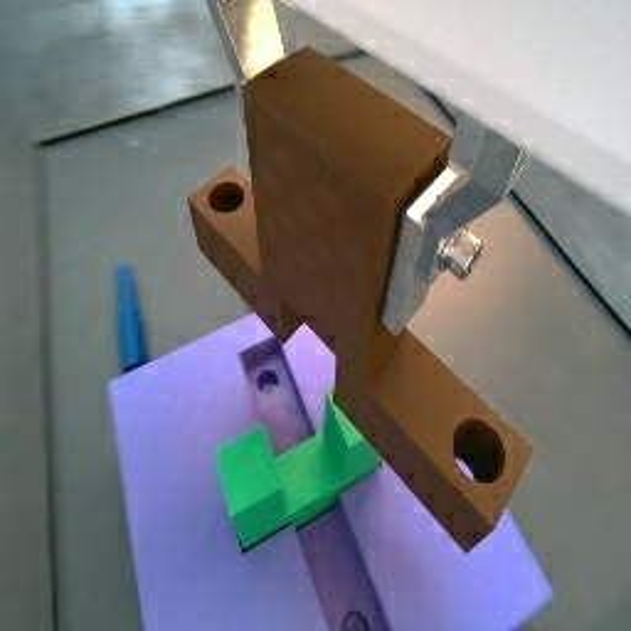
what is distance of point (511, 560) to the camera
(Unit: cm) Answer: 24.2 centimeters
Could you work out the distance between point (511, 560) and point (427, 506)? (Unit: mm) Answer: 124 millimeters
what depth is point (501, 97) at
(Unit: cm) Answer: 6.3 centimeters
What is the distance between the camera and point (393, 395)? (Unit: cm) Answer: 15.8 centimeters
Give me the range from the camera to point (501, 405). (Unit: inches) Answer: 13.8 inches
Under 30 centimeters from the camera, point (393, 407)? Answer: Yes
